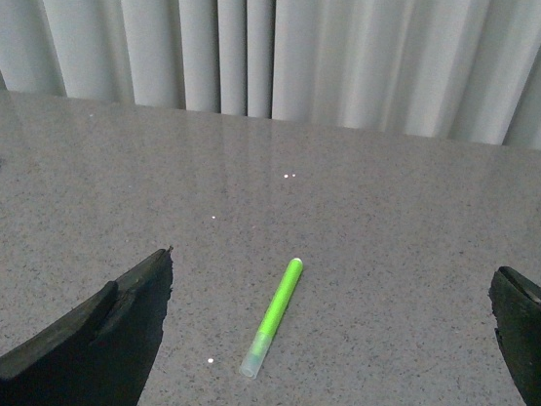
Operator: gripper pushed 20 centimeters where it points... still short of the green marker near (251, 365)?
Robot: nope
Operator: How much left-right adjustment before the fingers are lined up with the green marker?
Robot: left: 4 centimeters
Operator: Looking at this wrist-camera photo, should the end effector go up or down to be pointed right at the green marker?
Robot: down
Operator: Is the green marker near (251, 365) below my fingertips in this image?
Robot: yep
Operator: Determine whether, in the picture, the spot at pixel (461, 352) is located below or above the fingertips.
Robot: below
